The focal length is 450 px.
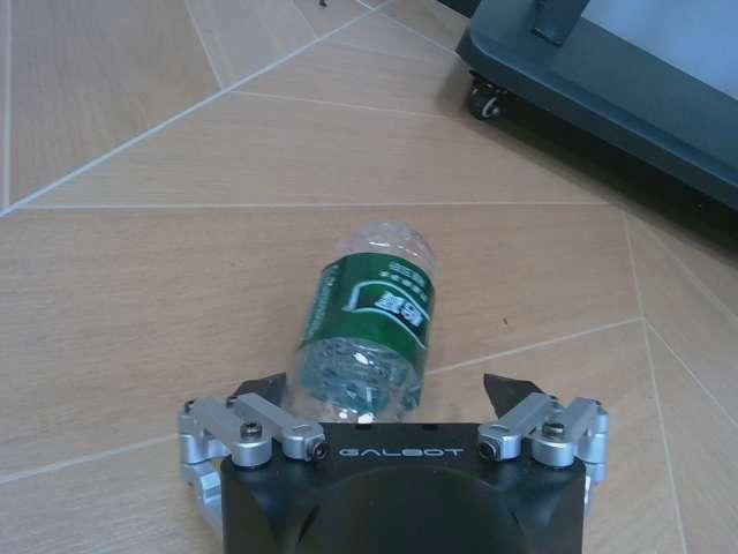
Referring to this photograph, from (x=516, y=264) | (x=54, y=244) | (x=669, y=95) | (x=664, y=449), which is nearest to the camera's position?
(x=54, y=244)

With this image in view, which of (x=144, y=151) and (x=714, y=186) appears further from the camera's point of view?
(x=714, y=186)

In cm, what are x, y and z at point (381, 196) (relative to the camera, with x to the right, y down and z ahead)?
(1.4, -6.6, 35.7)

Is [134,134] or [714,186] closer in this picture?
[134,134]

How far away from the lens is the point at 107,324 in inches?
8.24

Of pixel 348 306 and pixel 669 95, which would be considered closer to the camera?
pixel 348 306

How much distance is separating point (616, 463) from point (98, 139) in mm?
377

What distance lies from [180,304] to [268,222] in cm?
8.6

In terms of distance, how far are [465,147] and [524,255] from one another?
153mm

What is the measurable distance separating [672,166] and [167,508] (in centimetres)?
51.8

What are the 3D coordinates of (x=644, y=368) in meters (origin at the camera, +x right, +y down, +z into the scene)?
(0.210, 0.066, 0.335)

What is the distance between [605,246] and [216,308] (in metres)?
0.375

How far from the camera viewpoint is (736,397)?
0.351m

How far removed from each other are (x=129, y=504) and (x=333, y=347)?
9.6 cm

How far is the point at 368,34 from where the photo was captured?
0.587 meters

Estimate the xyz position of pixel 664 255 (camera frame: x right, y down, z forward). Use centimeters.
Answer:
(31.6, -2.6, 46.8)

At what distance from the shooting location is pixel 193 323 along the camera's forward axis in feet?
0.740

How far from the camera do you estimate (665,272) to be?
44.4 cm

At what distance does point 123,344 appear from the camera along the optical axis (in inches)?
8.11

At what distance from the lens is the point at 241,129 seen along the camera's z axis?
1.141 feet

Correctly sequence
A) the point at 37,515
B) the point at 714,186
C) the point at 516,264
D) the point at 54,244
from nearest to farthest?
the point at 37,515, the point at 54,244, the point at 516,264, the point at 714,186

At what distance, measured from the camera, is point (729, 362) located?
0.380 metres

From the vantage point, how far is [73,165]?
264mm
